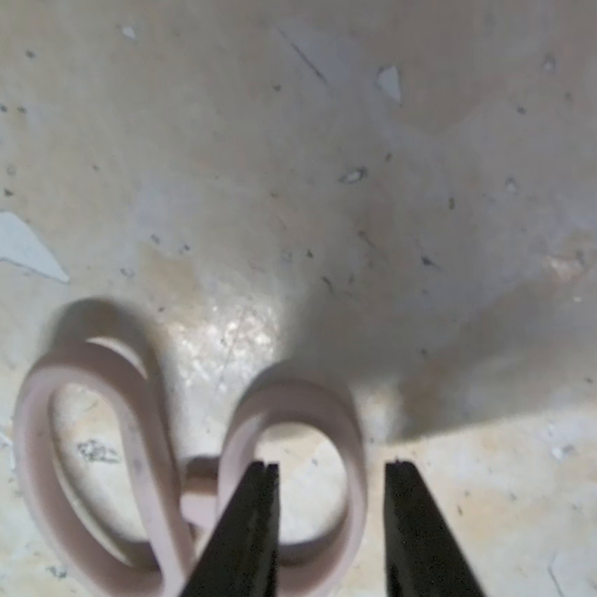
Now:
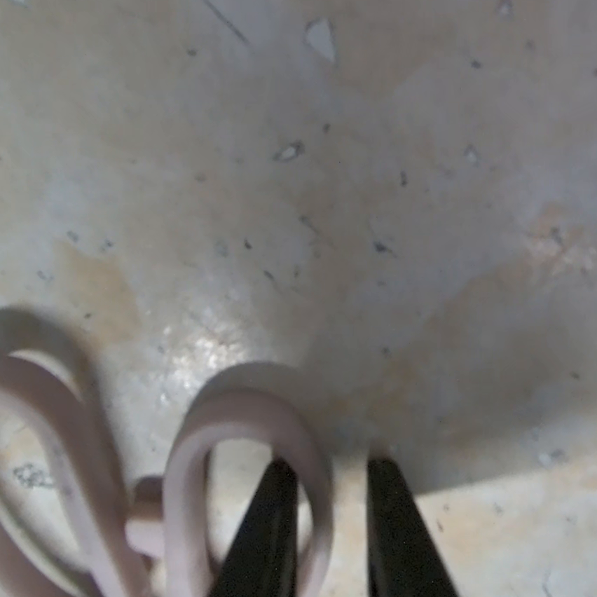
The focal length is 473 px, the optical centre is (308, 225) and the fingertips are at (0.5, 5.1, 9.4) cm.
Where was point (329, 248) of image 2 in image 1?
[382, 260]
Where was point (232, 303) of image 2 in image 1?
[291, 303]
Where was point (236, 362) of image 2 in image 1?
[290, 356]
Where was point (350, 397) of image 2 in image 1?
[388, 391]
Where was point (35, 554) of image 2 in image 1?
[90, 523]
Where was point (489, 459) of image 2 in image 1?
[508, 451]
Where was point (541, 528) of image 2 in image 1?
[550, 515]
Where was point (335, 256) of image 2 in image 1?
[386, 267]
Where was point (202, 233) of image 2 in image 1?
[270, 242]
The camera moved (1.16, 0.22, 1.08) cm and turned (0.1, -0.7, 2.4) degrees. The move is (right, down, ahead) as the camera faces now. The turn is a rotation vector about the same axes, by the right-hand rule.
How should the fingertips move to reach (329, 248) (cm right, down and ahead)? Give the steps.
Same point in image 1: (382, 260)
Lens distortion: small
Without the rotation = (382, 260) rotated by (-0.1, 0.7, -2.4) degrees = (389, 258)
Disparity in x = 389 - 329 = 60 px
Pixels from centre = 389 - 308 = 81 px
Depth = (focal length × move right - pixels from centre × move ahead) / disparity = (473 × 1.16 - 81 × 1.08) / 60 = (548.68 - 87.48) / 60 = 461.2 / 60 = 7.7 cm
Right of the camera = (x - centre x) × depth / focal length = (329 - 308) × 7.7 / 473 = 0.3 cm
Down from the camera = (y - centre y) × depth / focal length = (248 - 225) × 7.7 / 473 = 0.4 cm
Offset = (right, down, depth) - fingertips = (0.3, 0.4, 7.7) - (0.5, 5.1, 9.4) = (-0.2, -4.7, -1.7) cm
Would the fingertips close on that exact spot? no
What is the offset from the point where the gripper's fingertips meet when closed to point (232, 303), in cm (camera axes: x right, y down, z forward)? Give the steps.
Same point in image 1: (291, 303)
Lens distortion: small
Without the rotation = (291, 303) rotated by (-0.1, 0.7, -2.4) degrees = (300, 304)
Disparity in x = 300 - 232 = 68 px
Pixels from centre = 300 - 308 = -8 px
Depth = (focal length × move right - pixels from centre × move ahead) / disparity = (473 × 1.16 - (-8) × 1.08) / 68 = (548.68 - (-8.64)) / 68 = 557.32 / 68 = 8.2 cm
Right of the camera = (x - centre x) × depth / focal length = (232 - 308) × 8.2 / 473 = -1.3 cm
Down from the camera = (y - centre y) × depth / focal length = (303 - 225) × 8.2 / 473 = 1.4 cm
Offset = (right, down, depth) - fingertips = (-1.3, 1.4, 8.2) - (0.5, 5.1, 9.4) = (-1.8, -3.7, -1.2) cm
Would the fingertips close on that exact spot? no
